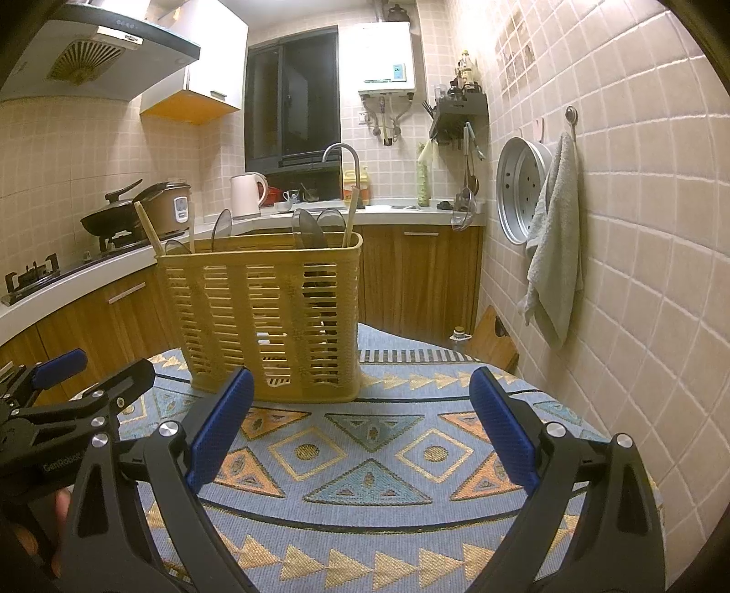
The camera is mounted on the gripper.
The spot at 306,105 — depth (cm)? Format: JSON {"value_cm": 154.9}
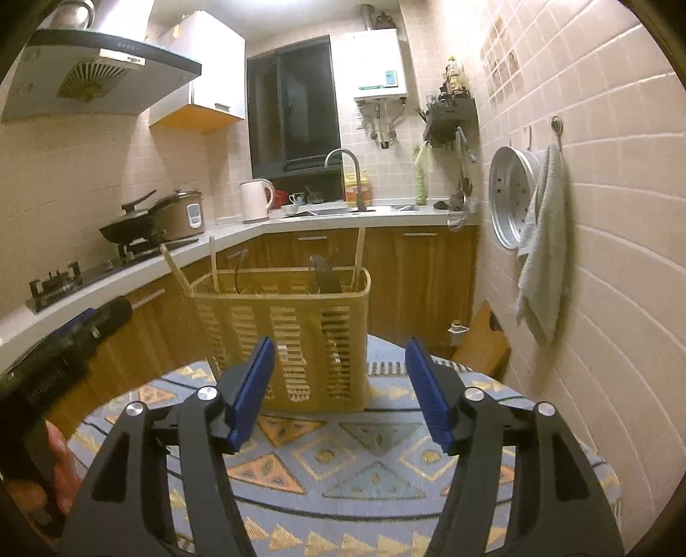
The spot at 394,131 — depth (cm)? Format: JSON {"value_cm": 149.7}
